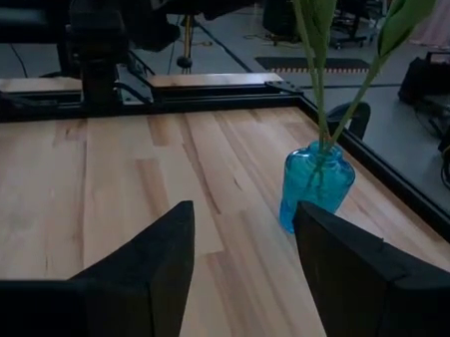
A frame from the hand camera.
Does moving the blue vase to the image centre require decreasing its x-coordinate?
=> Yes.
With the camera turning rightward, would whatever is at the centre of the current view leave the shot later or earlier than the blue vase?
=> Earlier.
